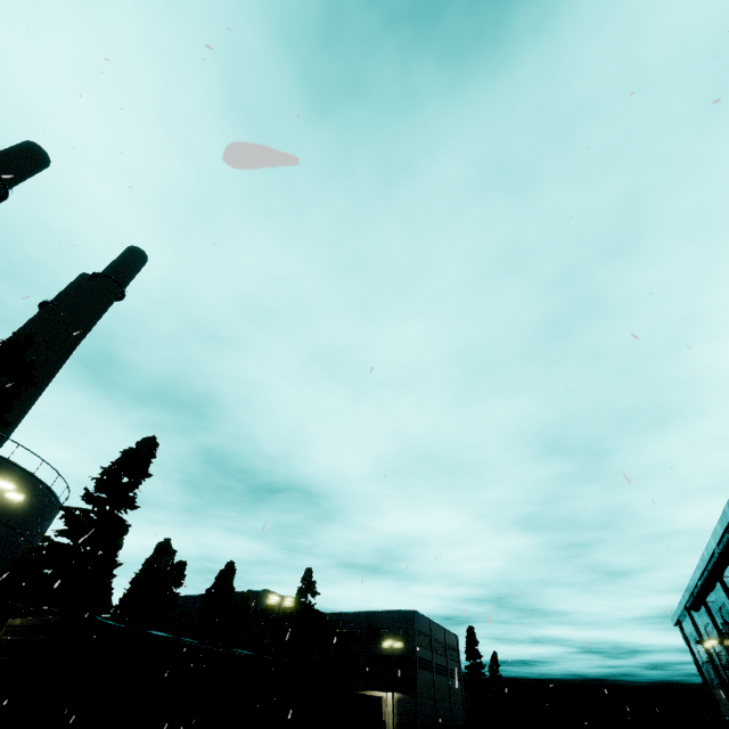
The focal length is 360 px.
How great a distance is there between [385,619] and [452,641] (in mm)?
21628

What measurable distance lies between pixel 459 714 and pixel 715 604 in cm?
4674

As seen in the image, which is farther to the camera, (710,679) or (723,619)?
(710,679)

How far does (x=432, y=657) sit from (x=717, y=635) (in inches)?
1472

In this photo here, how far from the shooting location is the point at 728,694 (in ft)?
139

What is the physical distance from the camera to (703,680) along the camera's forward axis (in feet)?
164

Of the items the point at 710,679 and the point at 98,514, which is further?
the point at 710,679

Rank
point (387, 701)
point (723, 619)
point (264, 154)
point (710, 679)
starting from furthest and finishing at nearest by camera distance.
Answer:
point (710, 679) > point (387, 701) > point (723, 619) > point (264, 154)

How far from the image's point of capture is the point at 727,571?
33.1 meters

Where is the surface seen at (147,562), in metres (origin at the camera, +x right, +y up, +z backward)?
(-25.36, -23.09, -42.59)

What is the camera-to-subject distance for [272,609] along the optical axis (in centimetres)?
4256

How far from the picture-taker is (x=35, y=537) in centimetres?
2575

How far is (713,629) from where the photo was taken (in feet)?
130

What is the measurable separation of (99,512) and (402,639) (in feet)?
161

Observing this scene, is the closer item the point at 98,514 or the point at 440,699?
the point at 98,514

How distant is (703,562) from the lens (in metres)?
35.2

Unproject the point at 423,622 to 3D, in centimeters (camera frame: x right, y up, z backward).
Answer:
(947, -4163, -5881)

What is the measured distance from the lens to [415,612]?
56562 millimetres

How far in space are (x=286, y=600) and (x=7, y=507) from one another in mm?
21182

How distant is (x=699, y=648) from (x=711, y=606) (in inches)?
666

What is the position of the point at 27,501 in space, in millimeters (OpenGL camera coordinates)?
(-22393, -9132, -24250)

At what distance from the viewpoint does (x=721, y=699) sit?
46125 millimetres

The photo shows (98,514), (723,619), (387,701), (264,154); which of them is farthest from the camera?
(387,701)
